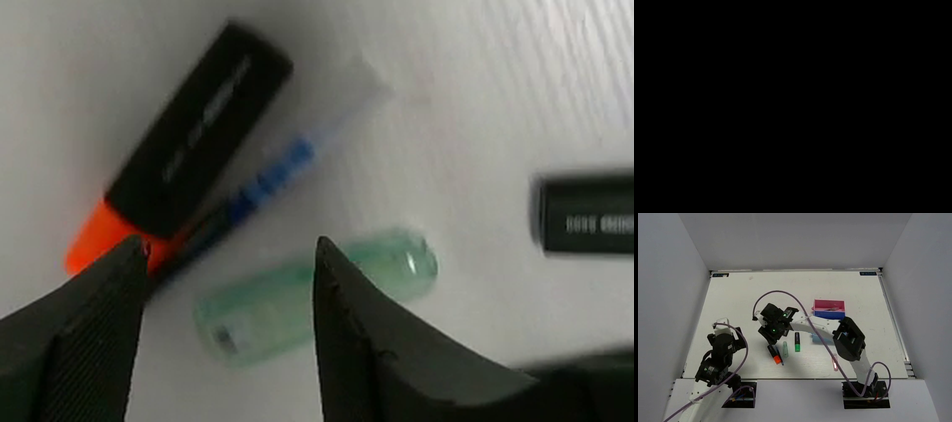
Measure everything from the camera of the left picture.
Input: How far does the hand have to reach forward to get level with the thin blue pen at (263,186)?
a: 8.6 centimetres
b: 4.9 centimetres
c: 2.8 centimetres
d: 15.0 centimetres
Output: b: 4.9 centimetres
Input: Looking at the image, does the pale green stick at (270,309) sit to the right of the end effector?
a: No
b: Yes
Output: b: Yes
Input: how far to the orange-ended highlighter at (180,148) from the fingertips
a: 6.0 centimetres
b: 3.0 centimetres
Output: a: 6.0 centimetres
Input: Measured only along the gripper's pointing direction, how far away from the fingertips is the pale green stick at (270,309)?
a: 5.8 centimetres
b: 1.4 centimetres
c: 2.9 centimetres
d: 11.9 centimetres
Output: c: 2.9 centimetres
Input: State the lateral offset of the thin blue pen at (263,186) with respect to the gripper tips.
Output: Right 0.9 centimetres
